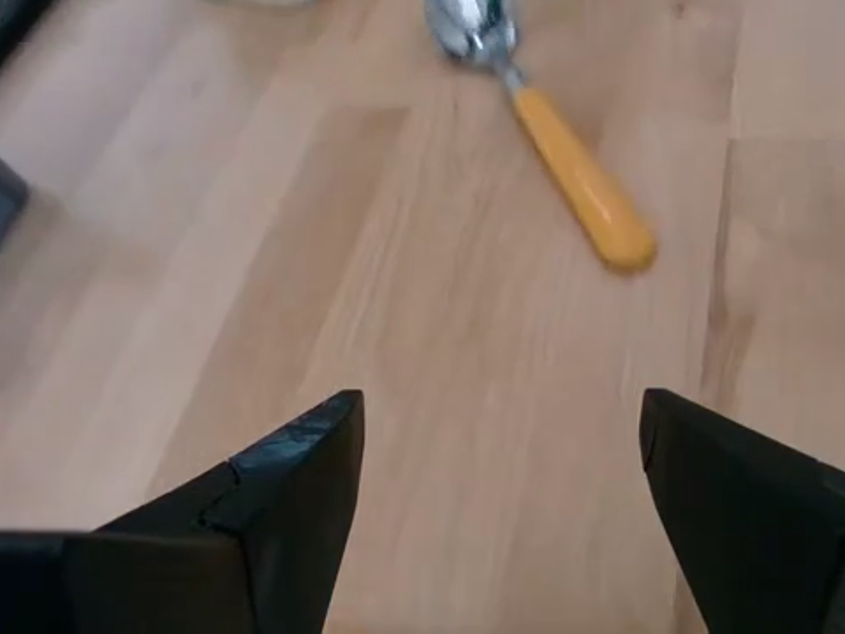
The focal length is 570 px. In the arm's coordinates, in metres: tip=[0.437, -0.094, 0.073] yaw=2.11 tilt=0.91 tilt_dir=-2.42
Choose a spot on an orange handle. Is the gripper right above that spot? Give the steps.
Orange handle: pixel (622, 236)
Where the gripper would land: (535, 508)
Error right in the image ≈ 0.038 m
Error up in the image ≈ 0.088 m
Image right, in the arm's axes = (cos(yaw), sin(yaw)) = (cos(2.11), sin(2.11)) = (-0.513, 0.858)
Image up, in the arm's axes = (-sin(yaw), cos(yaw)) = (-0.858, -0.513)
Move = error right * image right + error up * image up = 0.038 * (-0.513, 0.858) + 0.088 * (-0.858, -0.513) = (-0.095, -0.013) m
Goal = tip + move = (0.437, -0.094) + (-0.095, -0.013) = (0.342, -0.107) m
Distance to move = sqrt((-0.095)^2 + (-0.013)^2) = 0.096 m
Lined up (within 0.02 m)? 0.096 >= 0.02, so no
